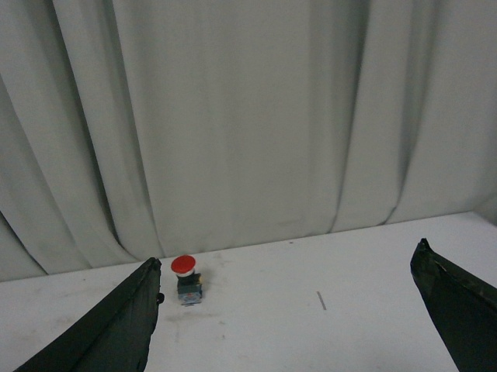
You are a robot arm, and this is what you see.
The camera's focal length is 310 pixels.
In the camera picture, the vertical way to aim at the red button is down.
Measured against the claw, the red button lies left.
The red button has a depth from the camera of 18.6 inches.
